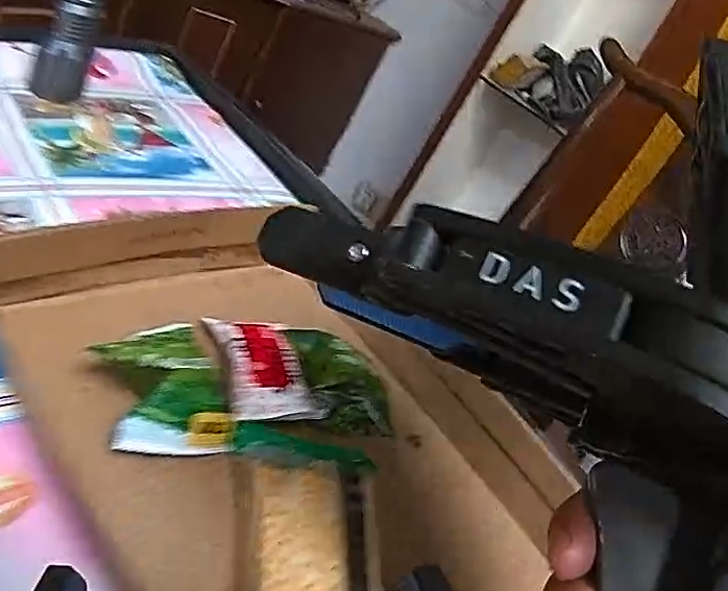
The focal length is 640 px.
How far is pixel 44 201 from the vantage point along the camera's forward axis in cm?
32.3

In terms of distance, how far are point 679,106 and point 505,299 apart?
2.685 ft

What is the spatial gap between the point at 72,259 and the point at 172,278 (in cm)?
6.5

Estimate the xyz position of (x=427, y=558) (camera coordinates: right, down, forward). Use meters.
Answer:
(0.030, 0.112, 0.260)

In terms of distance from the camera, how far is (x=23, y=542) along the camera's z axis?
178 millimetres

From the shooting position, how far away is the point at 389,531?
0.26 metres

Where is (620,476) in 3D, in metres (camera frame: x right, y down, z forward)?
(0.062, 0.040, 0.139)

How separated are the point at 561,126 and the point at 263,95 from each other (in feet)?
2.32

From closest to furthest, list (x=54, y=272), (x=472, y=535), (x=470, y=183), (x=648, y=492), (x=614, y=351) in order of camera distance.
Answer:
(x=614, y=351)
(x=648, y=492)
(x=54, y=272)
(x=472, y=535)
(x=470, y=183)

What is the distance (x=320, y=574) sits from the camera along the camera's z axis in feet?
0.66

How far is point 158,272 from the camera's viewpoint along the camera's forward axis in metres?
0.31

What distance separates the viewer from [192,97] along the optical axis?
0.54 m

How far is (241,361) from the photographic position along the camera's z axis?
0.27 meters

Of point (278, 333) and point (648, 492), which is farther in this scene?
point (278, 333)

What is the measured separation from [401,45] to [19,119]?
1.42 metres

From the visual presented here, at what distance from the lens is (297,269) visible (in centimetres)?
18.2

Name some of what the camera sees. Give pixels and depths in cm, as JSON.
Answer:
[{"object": "cardboard box", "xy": [144, 532], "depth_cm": 20.3}, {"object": "cracker pack", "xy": [311, 579], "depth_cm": 19.8}]
